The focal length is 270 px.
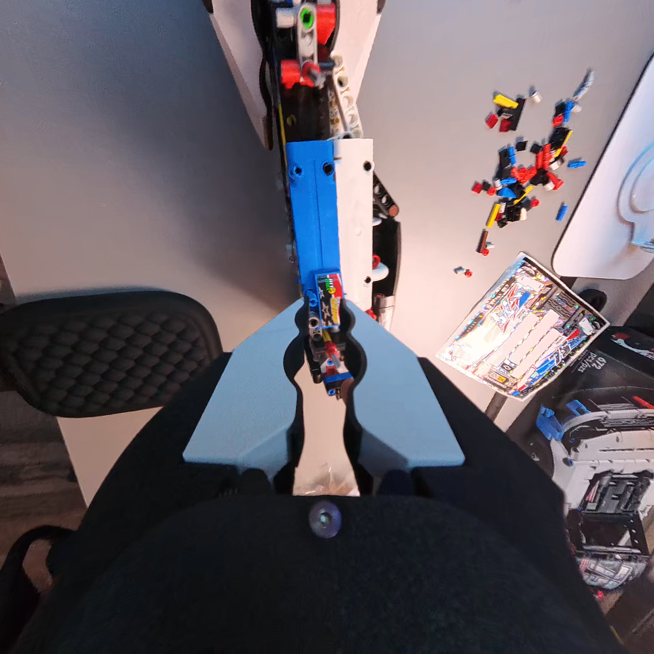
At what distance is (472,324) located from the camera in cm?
35.7

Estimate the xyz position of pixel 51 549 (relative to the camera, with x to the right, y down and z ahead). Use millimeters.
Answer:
(-787, 634, 783)

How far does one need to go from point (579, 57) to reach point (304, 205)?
1.016 ft

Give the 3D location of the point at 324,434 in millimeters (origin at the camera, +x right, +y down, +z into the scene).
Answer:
(-4, 157, 400)

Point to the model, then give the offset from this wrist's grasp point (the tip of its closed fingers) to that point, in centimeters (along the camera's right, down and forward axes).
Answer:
(315, 212), offset (-0.6, -4.6, -0.7)

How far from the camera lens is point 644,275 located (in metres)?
0.388

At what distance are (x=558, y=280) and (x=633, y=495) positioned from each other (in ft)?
0.921

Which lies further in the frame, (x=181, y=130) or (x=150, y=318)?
(x=150, y=318)

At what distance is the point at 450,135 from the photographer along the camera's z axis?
25.0cm

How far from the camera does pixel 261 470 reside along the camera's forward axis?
60mm

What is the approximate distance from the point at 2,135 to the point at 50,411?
0.772 feet

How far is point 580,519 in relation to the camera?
37.7 centimetres

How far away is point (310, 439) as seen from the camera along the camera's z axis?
15.67 inches

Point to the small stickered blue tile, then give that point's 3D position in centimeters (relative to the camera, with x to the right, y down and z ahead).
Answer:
(329,300), at (0.1, -1.5, 16.3)

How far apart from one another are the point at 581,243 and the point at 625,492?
1.040 feet

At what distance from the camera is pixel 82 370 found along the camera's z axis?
10.21 inches

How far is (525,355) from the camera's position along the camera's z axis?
382 mm

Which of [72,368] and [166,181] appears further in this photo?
[72,368]

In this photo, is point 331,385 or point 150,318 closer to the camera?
point 331,385
